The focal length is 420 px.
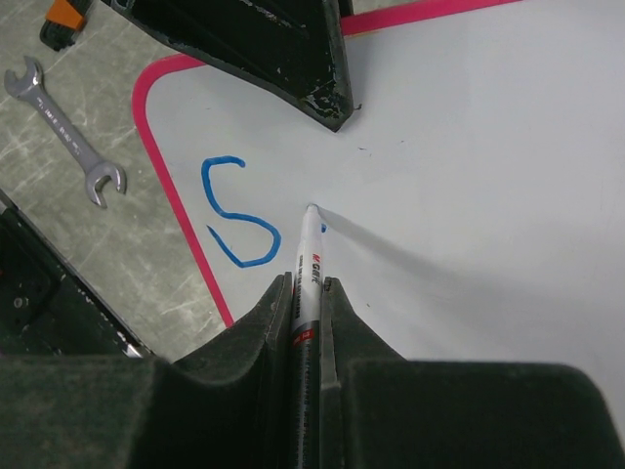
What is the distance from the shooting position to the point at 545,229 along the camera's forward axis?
0.556 ft

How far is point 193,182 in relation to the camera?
198 mm

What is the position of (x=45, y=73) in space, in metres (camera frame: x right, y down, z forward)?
(-0.297, -0.179, 0.475)

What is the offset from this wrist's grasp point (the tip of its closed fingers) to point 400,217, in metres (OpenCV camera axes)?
(0.039, -0.025, 0.033)

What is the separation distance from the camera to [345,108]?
154 mm

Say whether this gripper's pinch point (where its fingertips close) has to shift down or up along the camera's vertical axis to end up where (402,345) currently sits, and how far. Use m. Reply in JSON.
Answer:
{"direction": "down", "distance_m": 0.040}

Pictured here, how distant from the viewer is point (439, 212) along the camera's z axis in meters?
0.177

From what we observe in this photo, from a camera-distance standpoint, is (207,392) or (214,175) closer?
(207,392)

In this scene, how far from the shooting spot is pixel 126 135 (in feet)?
1.405

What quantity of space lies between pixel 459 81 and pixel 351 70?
3.9 centimetres

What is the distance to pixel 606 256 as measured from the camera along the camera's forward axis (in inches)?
6.63

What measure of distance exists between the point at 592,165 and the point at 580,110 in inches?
0.86

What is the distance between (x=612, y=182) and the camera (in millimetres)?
153

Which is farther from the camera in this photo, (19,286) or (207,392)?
(19,286)

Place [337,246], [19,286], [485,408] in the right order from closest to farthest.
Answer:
[485,408] < [337,246] < [19,286]

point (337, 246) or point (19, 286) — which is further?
point (19, 286)

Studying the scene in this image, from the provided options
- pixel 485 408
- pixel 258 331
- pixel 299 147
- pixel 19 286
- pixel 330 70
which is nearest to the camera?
pixel 485 408

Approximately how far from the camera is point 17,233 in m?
0.452

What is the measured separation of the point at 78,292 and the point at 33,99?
22.3 centimetres

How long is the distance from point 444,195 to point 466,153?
20mm

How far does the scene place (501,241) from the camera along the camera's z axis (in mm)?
177

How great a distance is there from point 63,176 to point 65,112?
70mm

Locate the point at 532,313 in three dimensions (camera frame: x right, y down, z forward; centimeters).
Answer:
(10.2, 3.6, 19.3)

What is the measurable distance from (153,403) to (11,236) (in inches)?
20.10

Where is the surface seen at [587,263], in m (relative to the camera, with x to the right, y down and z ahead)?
(0.115, 0.012, 0.172)

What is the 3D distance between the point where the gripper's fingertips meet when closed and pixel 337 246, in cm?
5.3

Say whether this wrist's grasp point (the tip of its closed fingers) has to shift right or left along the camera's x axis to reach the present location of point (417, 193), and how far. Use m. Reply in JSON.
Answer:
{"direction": "right", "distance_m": 0.045}
